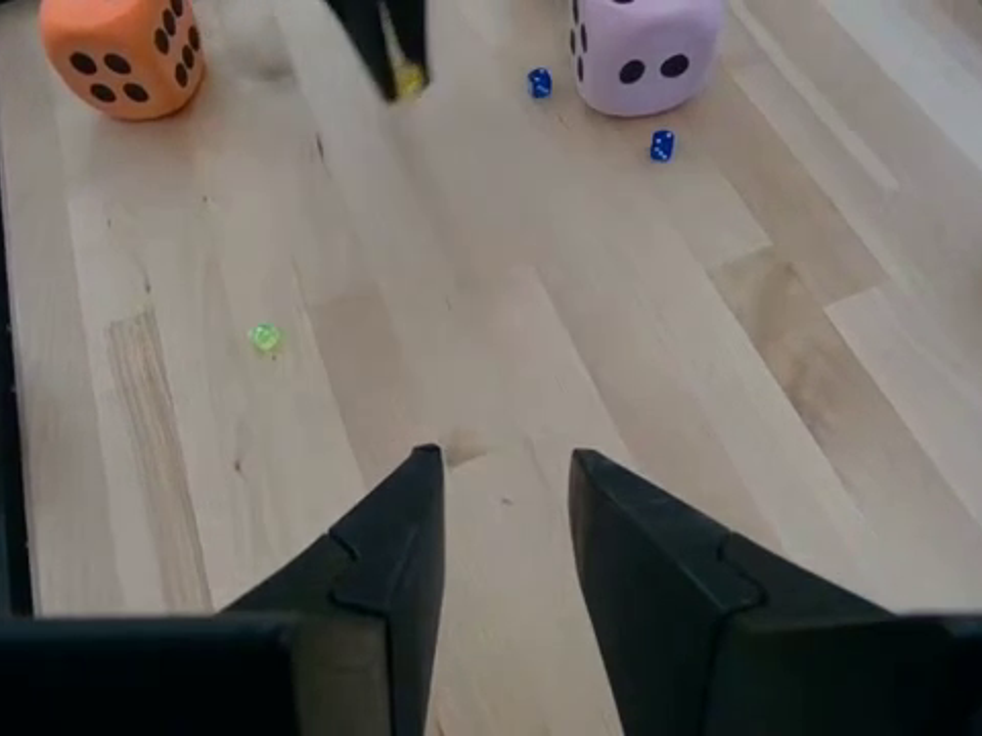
**Would the pink die at (643, 41) need to be nudged right or left to be horizontally centred in the image?**
Left.

**State whether the fingertips appear to the right or left of the small blue die at (539, 78) in the image.**
Left.

**robot gripper, avoid the small blue die at (539, 78): which vertical image direction?**
Down.

**Is 0.2m forward too short, in the sense that the gripper's fingertips would stop short of the pink die at (643, 41)?**
Yes.

